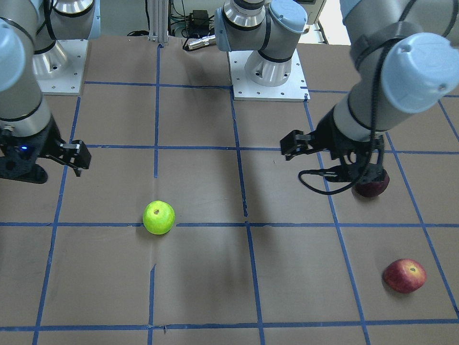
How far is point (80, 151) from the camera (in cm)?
57.2
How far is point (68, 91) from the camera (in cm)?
104.6
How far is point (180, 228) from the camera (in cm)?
85.3
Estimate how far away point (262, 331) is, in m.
0.74
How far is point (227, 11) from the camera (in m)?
0.90
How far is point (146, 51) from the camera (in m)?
1.16
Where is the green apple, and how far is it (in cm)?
(158, 217), 79.1 cm
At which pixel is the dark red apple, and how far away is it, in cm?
(363, 189), 88.8 cm
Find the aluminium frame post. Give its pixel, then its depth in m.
(158, 9), 1.088 m
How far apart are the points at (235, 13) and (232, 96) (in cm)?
26.8
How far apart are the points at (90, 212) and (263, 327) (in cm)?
49.7
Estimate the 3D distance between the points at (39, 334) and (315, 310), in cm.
61.5
